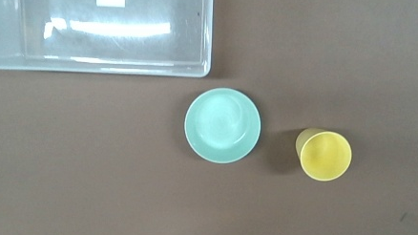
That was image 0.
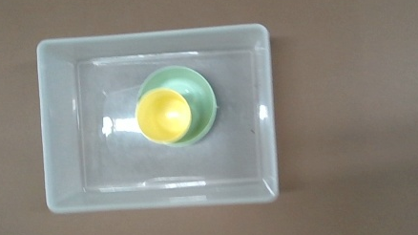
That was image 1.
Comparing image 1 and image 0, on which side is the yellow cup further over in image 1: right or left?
left

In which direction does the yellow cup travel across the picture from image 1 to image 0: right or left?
right

